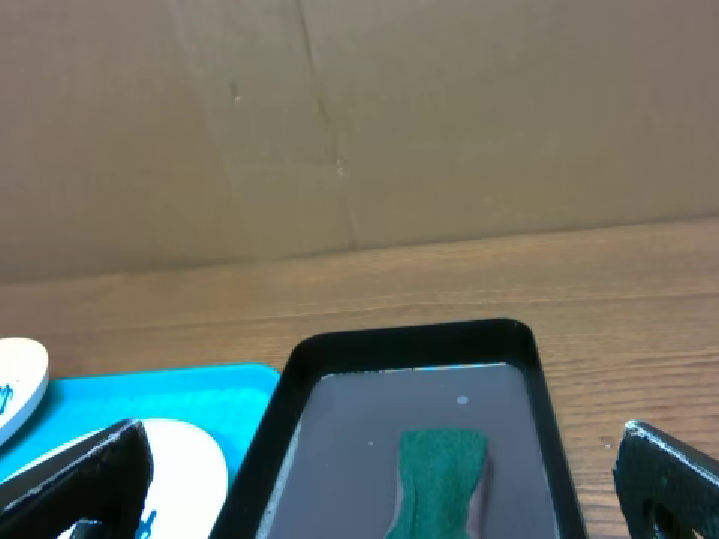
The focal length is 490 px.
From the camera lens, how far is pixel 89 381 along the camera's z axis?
465mm

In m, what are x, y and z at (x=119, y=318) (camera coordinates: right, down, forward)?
(-0.299, 0.061, 0.617)

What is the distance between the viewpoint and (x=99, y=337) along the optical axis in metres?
0.579

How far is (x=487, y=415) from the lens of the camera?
13.36 inches

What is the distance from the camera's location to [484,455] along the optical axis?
28.2cm

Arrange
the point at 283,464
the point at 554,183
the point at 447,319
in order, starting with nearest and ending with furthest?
the point at 283,464 < the point at 447,319 < the point at 554,183

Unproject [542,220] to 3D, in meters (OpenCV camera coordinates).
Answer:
(0.230, -0.061, 0.598)

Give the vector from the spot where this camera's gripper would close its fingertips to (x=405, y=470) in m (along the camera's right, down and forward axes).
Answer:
(0.023, 0.082, 0.186)

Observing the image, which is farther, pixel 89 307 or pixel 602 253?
pixel 89 307

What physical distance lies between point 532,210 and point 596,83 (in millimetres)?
159

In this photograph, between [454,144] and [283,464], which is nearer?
[283,464]

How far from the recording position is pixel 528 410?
0.336 meters

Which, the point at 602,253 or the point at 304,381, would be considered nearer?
the point at 304,381

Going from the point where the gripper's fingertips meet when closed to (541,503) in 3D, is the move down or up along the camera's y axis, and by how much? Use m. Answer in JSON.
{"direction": "down", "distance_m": 0.099}

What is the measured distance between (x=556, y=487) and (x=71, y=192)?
2.401 ft

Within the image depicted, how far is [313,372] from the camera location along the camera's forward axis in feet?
1.338

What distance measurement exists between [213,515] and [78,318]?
45.3 centimetres

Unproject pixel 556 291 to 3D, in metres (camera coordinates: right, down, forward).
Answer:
(0.197, 0.022, 0.475)

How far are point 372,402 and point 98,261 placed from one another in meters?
0.588

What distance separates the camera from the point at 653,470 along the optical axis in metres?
0.080

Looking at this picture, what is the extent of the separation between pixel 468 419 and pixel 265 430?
0.465 feet

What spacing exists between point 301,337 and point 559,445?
0.280 metres

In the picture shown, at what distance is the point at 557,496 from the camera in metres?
0.266

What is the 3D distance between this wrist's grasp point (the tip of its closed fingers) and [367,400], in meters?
0.292

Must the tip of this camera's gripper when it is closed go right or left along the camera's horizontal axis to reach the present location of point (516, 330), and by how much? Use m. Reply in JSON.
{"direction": "right", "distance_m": 0.116}

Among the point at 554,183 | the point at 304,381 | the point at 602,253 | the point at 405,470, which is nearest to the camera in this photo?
the point at 405,470

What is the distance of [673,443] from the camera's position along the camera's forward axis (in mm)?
78
